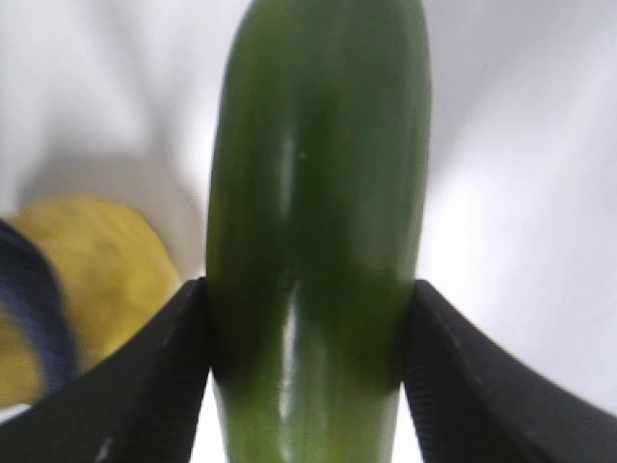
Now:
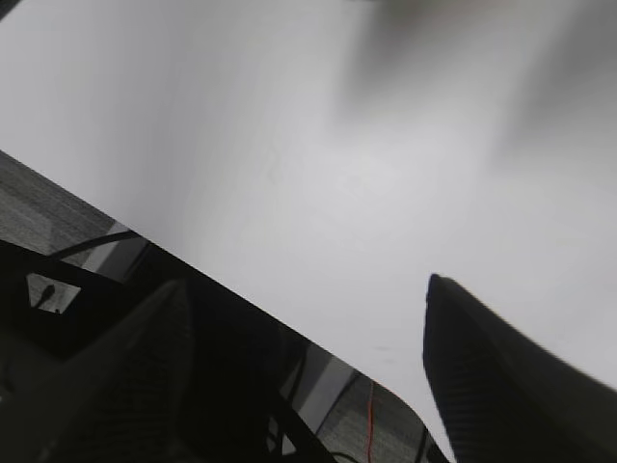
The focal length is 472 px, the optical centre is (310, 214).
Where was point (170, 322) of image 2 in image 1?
on the gripper
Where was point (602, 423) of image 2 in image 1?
on the gripper
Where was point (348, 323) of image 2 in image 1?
out of view
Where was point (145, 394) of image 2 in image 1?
on the gripper
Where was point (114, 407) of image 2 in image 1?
on the gripper
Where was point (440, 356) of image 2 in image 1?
on the gripper
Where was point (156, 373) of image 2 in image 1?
on the gripper
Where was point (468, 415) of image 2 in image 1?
on the gripper
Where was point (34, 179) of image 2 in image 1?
out of view
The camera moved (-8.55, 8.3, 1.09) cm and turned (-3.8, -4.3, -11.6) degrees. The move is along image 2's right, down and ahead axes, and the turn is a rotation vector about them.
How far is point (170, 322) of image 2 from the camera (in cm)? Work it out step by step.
Same point in image 1: it moves with the camera, so can't triangulate
Estimated depth ~ 10.2 cm
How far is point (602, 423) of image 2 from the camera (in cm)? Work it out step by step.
Same point in image 1: it moves with the camera, so can't triangulate
Estimated depth ~ 6.3 cm
